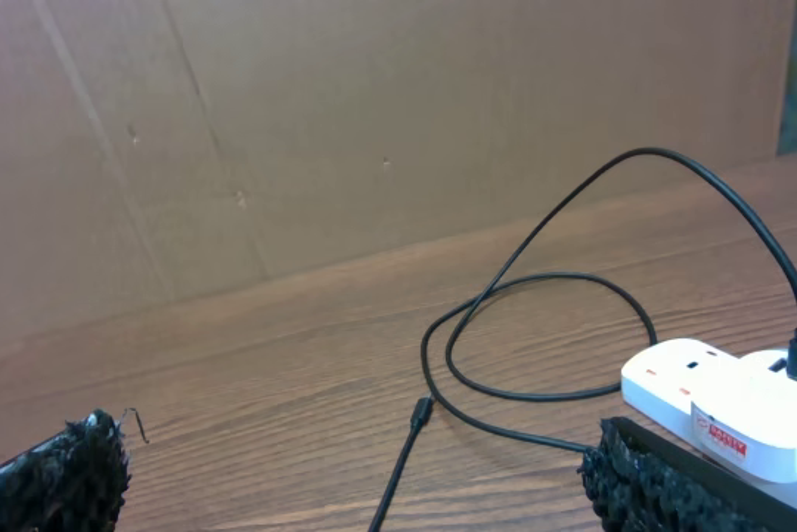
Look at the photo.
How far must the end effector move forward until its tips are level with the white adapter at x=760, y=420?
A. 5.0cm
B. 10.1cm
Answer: B.
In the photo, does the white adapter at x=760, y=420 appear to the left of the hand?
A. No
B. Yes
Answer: A.
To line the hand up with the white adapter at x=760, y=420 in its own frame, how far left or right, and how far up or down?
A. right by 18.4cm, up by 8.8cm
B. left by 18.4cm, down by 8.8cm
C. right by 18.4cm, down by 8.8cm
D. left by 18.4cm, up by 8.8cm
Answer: C.
